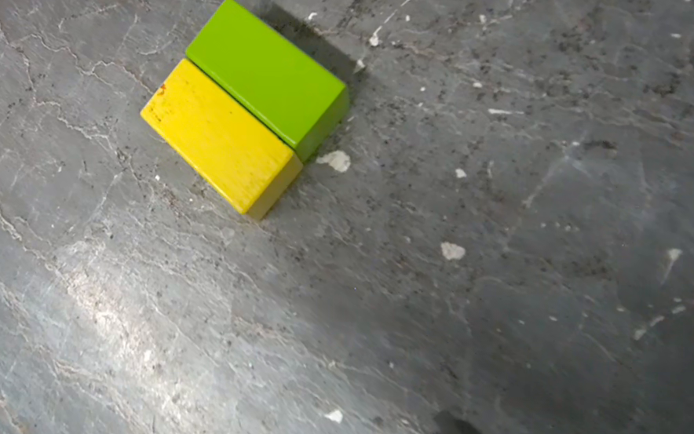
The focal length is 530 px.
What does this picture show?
It shows two brightly coloured blocks, one green and one yellow, touching each other on a scuffed grey surface.
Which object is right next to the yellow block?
The green block
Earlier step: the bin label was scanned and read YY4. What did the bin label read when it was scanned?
The bin label read YY4.
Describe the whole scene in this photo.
A green block and a yellow block sit side by side on a worn, dark grey surface. The surface is covered in cracks, scratches and small pale chips, with a bright patch of reflected light at the lower left. A small dark shape shows at the bottom edge.
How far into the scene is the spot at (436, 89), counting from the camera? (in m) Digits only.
0.226
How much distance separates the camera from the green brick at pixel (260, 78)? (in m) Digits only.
0.198
